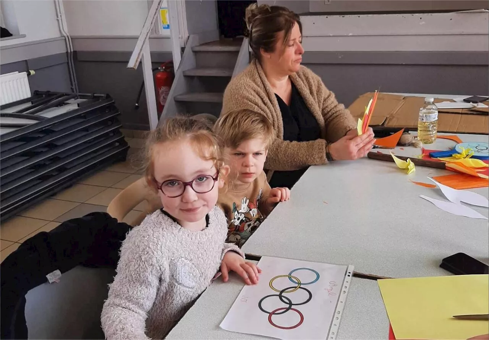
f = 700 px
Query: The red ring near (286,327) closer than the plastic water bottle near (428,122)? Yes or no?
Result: yes
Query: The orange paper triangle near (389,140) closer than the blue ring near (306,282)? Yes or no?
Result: no
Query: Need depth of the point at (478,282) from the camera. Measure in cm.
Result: 179.0 cm
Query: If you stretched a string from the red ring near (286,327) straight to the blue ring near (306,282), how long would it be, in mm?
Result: 175 mm
